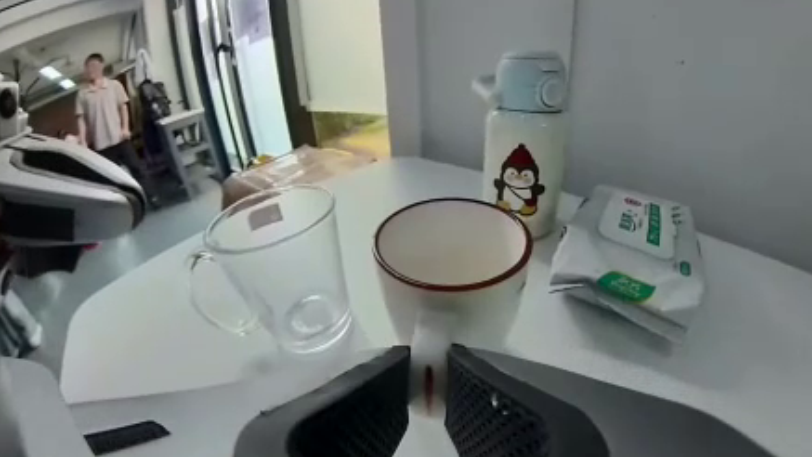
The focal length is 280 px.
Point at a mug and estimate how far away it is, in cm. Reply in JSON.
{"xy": [454, 261], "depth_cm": 14.8}
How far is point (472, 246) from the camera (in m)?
0.146
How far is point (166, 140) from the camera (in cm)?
206.1
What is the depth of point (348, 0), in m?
0.904
